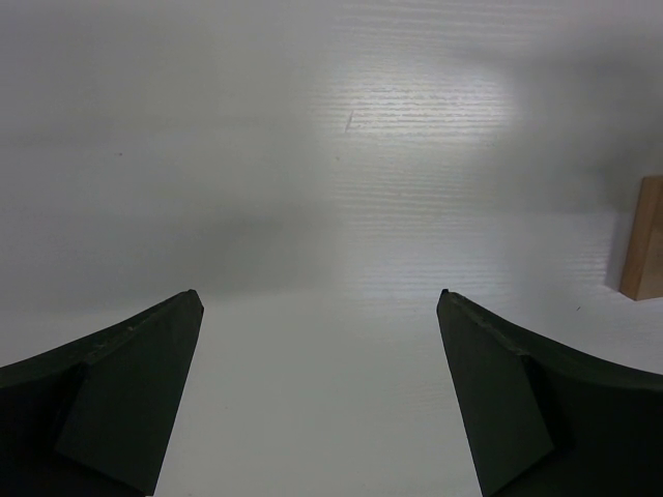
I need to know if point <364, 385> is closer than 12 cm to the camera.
no
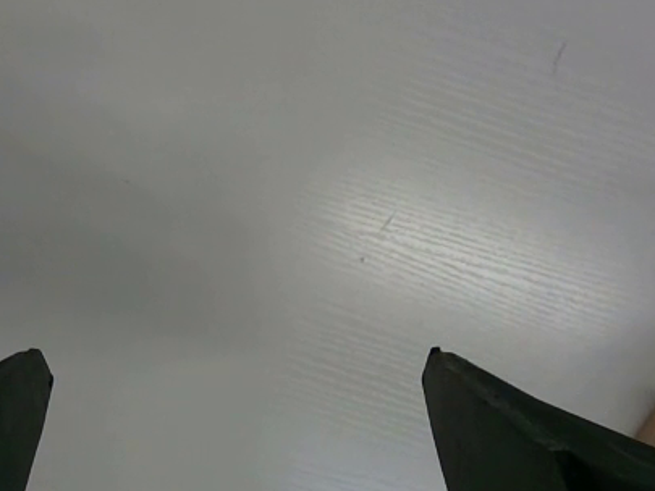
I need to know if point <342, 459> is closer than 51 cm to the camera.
yes
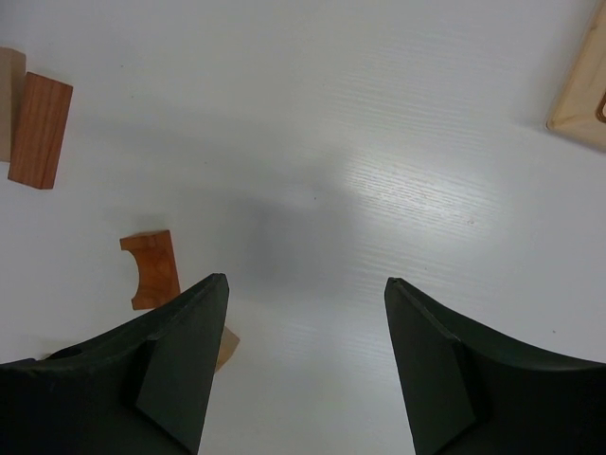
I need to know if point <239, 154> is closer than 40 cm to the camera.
yes
